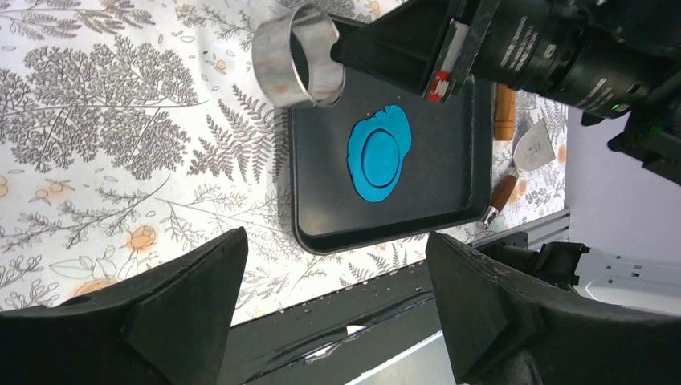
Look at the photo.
- the black tray @ x=438, y=200 forward distance from tips along the gripper's axis: 9.2 inches.
- left or right from the gripper to the black tray @ x=438, y=200: Right.
